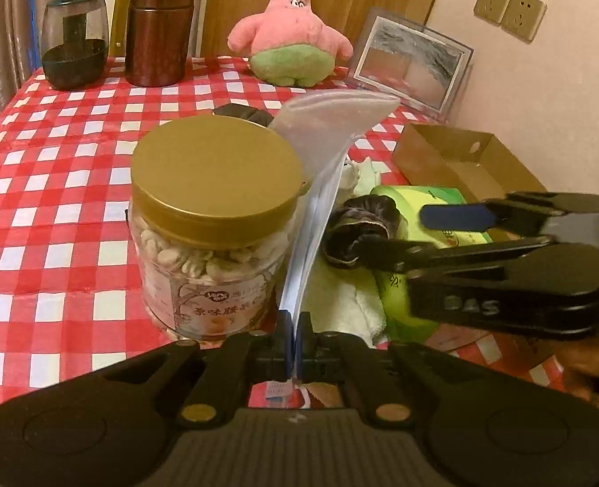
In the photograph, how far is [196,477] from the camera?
0.041 metres

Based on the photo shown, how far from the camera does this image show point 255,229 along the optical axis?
0.153 meters

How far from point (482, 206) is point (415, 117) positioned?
476mm

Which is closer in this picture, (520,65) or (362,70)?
(520,65)

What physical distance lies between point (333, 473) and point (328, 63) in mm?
612

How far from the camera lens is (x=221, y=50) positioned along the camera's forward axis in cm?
59.3

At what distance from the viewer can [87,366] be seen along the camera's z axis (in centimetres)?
19.3

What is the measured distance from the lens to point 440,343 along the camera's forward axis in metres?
0.259

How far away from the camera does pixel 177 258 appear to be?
0.516 feet

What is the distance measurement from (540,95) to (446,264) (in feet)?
1.679

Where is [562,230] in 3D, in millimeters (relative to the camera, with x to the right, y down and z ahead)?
(129, -5, 124)

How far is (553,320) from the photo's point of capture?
8.6 centimetres

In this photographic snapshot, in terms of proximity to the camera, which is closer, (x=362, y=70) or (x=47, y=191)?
(x=47, y=191)

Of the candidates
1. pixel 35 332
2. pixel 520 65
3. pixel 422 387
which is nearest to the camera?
pixel 422 387

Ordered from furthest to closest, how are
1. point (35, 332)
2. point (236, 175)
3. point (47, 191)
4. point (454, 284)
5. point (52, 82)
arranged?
point (52, 82) > point (47, 191) > point (35, 332) > point (236, 175) > point (454, 284)

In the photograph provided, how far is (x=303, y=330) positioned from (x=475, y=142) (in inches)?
20.38

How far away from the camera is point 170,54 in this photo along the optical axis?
1.481ft

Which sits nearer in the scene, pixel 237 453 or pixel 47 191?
pixel 237 453

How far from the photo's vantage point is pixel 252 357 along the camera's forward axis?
0.092 metres

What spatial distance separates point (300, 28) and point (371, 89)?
7.91 inches

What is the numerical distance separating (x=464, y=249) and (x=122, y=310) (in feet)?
0.781

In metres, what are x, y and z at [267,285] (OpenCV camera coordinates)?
(-0.020, 0.025, 0.202)

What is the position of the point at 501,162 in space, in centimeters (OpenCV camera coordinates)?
(34.7, -13.7, 47.9)
